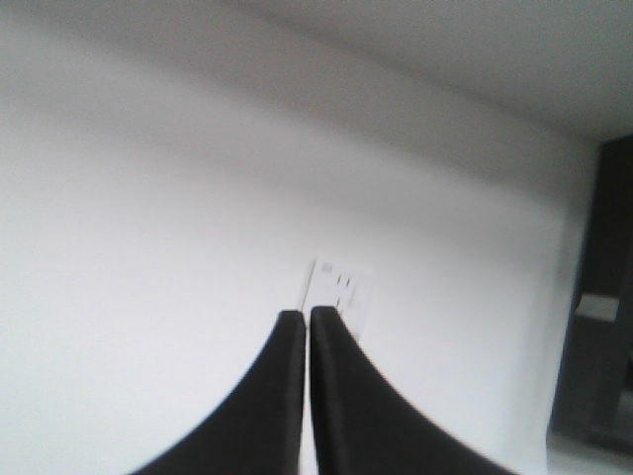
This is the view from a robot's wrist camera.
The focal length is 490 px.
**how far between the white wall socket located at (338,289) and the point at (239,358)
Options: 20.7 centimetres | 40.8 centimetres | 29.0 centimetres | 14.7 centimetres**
14.7 centimetres

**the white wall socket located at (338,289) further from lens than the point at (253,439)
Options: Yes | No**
Yes

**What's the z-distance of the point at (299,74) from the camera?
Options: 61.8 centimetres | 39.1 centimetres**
61.8 centimetres

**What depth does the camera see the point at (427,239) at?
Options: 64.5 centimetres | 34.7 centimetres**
64.5 centimetres

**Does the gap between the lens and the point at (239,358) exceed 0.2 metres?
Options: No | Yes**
Yes

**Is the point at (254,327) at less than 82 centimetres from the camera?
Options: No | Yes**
Yes

